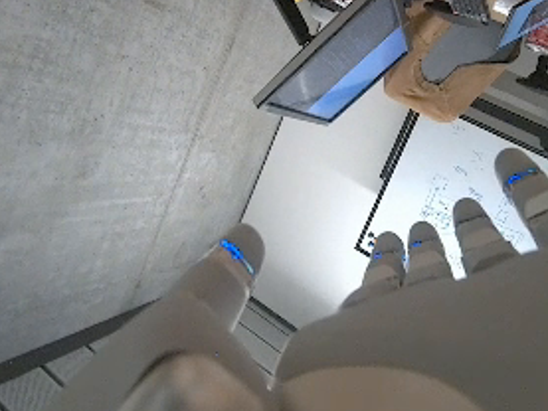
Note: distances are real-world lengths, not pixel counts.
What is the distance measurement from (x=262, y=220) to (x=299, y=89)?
1801 mm

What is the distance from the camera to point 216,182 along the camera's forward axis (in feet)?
7.94

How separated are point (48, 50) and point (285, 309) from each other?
1.86 metres

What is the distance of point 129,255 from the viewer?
208.3 cm

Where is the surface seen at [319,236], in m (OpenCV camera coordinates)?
(0.280, 0.160, 2.584)

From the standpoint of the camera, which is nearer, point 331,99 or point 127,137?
point 331,99

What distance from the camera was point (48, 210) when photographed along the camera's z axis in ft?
5.17

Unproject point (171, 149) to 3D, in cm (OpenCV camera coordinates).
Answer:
(-44.2, -23.4, 197.4)

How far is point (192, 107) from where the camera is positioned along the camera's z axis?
77.06 inches

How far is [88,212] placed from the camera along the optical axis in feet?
5.69

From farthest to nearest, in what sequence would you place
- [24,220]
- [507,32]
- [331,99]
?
[24,220]
[331,99]
[507,32]

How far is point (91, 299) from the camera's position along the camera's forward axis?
6.584ft

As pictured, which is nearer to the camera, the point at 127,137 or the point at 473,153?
the point at 127,137

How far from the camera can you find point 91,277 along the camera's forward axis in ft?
6.37

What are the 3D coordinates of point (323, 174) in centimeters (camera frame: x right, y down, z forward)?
(30.2, -17.1, 255.9)

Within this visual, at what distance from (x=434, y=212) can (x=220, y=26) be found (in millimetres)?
1261

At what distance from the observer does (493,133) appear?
1931mm

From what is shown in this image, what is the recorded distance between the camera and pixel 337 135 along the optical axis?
250.6 centimetres

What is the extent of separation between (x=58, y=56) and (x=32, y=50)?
7.9 centimetres

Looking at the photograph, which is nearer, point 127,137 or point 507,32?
point 507,32

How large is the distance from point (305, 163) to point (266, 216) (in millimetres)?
403

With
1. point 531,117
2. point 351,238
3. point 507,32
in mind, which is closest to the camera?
point 507,32

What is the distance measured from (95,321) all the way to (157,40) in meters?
1.20
